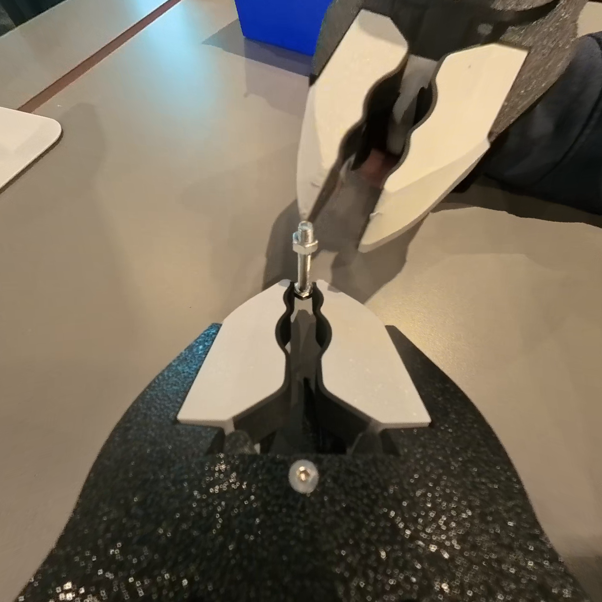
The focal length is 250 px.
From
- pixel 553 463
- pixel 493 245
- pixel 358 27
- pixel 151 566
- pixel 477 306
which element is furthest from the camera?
pixel 493 245

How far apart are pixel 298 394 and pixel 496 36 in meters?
0.183

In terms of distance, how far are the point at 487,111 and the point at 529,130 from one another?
12.5cm

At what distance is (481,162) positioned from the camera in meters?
0.170

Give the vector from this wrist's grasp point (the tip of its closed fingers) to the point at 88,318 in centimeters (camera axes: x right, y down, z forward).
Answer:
(-14.2, 2.1, 2.4)

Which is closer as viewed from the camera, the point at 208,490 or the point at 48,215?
the point at 208,490

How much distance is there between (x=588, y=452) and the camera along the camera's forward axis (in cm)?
13.0

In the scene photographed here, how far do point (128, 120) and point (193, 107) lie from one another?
0.220 feet

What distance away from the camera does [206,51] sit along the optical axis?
1.039 feet

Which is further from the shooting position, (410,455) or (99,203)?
(99,203)

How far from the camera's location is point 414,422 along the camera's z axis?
0.208 feet

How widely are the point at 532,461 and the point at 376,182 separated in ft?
0.581

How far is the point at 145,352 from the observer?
0.517ft

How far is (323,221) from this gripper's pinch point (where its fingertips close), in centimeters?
7.8

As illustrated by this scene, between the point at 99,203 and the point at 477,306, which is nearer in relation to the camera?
the point at 477,306

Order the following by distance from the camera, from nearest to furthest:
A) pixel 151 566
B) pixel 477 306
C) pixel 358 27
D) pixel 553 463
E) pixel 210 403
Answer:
pixel 151 566 → pixel 210 403 → pixel 358 27 → pixel 553 463 → pixel 477 306

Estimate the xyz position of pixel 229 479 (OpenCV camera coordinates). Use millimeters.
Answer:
(-14, 35, 49)

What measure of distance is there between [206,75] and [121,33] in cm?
17.2

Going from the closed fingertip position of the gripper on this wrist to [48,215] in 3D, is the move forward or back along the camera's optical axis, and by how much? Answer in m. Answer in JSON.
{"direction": "forward", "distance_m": 0.063}

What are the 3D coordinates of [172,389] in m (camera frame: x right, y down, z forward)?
(-0.036, 0.025, 0.071)

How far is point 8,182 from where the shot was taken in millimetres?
223

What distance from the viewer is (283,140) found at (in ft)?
0.791

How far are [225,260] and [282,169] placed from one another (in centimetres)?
10.3

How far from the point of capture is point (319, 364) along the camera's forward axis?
0.260ft

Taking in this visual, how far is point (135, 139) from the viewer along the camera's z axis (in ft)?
0.808

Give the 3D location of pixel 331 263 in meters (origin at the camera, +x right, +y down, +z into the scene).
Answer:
(0.022, -0.027, 0.182)

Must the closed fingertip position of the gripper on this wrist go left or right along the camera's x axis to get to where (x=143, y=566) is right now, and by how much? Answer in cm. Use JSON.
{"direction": "left", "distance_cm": 2.5}
